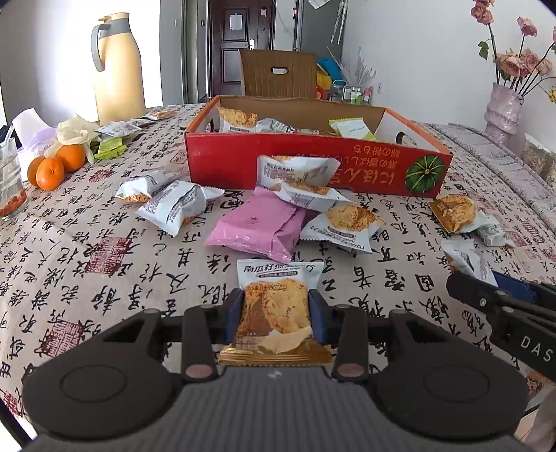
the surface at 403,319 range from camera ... 8.5 centimeters.
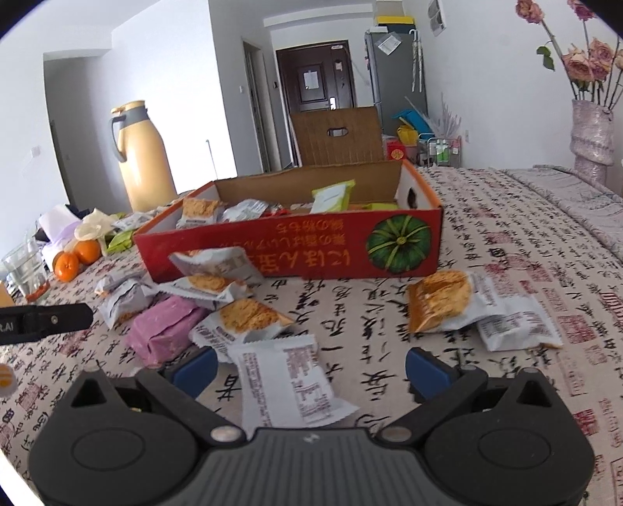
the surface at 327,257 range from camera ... 26.7 centimeters.
